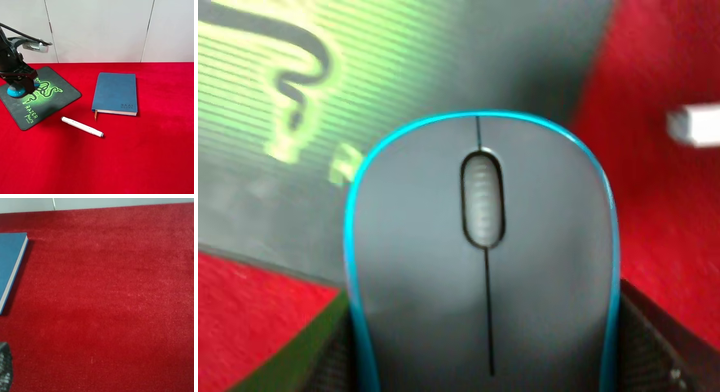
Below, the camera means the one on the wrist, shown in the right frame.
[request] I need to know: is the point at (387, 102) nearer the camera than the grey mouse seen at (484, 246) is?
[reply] nope
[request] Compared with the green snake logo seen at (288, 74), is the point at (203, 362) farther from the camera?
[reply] yep
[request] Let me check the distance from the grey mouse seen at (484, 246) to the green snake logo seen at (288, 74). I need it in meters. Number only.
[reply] 0.145
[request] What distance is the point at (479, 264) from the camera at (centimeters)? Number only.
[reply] 9.6
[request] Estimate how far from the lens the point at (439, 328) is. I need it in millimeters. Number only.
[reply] 93
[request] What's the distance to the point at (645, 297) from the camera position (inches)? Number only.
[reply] 4.4
